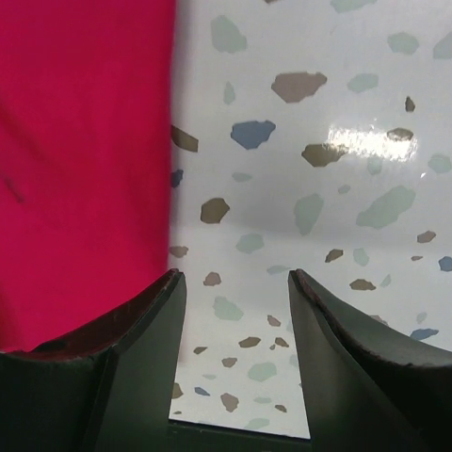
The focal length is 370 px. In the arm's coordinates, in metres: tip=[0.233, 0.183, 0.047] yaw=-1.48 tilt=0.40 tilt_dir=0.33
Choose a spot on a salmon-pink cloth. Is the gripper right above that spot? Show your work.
Salmon-pink cloth: at (50, 145)
Spot straight below the gripper: (244, 231)
Offset right in the picture ≈ -0.085 m
Offset up in the picture ≈ 0.043 m
Picture right, in the arm's axes = (cos(yaw), sin(yaw)) = (cos(-1.48), sin(-1.48)) = (0.091, -0.996)
Picture up, in the arm's axes = (-sin(yaw), cos(yaw)) = (0.996, 0.091)
Move = offset right * picture right + offset up * picture up = -0.085 * (0.091, -0.996) + 0.043 * (0.996, 0.091) = (0.035, 0.089) m
New position = tip + move = (0.233, 0.183) + (0.035, 0.089) = (0.268, 0.272) m
Distance to move = sqrt(0.035^2 + 0.089^2) = 0.096 m
Lined up (within 0.02 m)? 0.096 >= 0.02, so no
